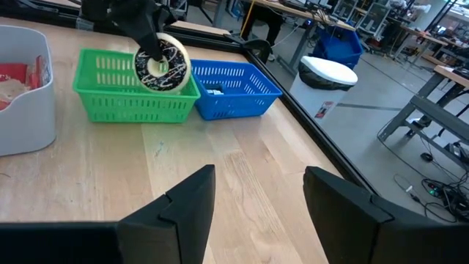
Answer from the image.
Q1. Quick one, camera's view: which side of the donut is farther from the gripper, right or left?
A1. left

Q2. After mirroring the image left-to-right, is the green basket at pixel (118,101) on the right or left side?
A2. right

